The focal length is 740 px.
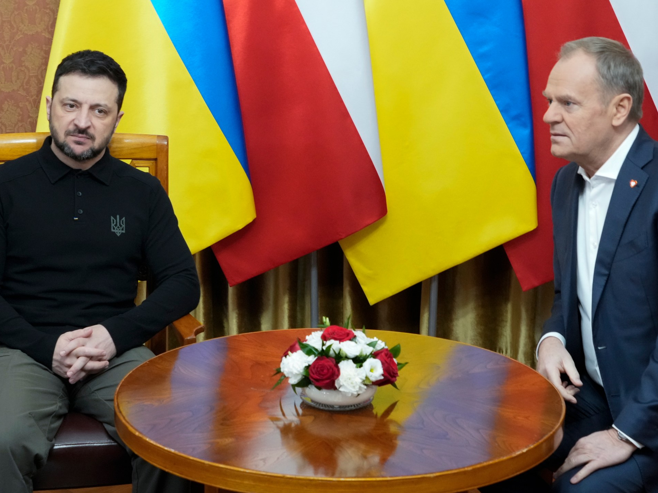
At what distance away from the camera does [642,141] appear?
1.66 metres

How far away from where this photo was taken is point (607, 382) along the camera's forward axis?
1643 mm

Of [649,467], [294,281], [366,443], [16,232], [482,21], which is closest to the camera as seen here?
[366,443]

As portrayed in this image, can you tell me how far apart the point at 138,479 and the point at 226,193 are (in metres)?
1.20

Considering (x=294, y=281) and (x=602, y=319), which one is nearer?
(x=602, y=319)

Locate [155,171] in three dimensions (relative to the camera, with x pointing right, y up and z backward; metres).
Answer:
(-0.52, 0.22, -2.21)

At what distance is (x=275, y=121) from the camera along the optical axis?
2608 mm

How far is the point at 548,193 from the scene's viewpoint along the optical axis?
2596mm

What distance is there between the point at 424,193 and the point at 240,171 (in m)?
0.65

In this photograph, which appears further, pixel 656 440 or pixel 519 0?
pixel 519 0

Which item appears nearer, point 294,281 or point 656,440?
point 656,440

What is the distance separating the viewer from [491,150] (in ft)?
8.39

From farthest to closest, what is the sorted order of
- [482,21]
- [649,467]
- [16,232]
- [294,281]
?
[294,281] → [482,21] → [16,232] → [649,467]

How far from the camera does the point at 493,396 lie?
56.3 inches

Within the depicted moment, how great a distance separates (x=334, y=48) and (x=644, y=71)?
41.4 inches

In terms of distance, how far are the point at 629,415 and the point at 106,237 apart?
1340mm

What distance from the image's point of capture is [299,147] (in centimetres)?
260

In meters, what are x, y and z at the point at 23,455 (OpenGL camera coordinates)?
(-0.63, -0.43, -1.52)

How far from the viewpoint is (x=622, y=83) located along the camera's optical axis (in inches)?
65.0

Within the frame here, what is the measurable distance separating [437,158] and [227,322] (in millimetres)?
1241

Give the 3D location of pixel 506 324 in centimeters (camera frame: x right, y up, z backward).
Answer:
(76, -33, -316)

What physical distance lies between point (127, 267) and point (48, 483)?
2.04ft

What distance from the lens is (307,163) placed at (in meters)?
2.61
